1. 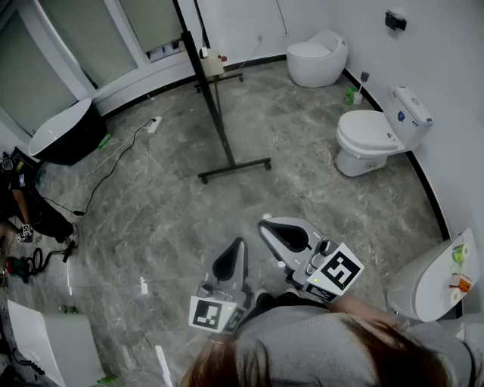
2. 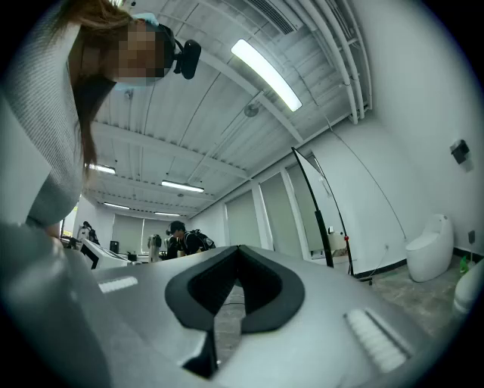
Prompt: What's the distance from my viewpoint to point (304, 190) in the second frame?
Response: Around 7.1 ft

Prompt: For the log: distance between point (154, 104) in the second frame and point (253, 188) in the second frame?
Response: Around 9.2 ft

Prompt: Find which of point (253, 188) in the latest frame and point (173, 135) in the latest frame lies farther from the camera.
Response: Point (253, 188) in the latest frame

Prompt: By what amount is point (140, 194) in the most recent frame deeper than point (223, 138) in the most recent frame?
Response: Around 4.3 ft

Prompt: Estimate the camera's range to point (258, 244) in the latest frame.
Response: Around 8.9 ft

